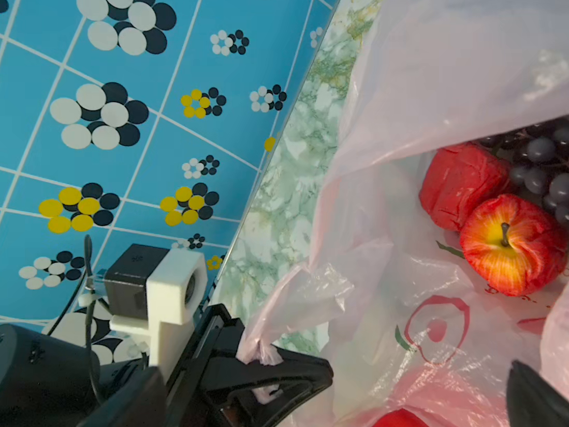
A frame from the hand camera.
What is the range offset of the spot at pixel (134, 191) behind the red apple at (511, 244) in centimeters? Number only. 40.3
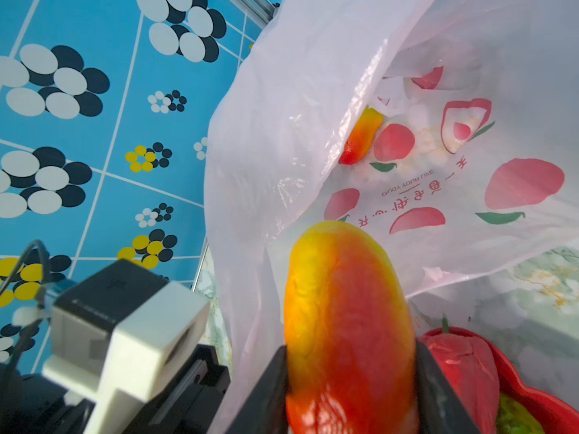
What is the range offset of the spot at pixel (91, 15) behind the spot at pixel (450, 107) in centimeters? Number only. 18.4
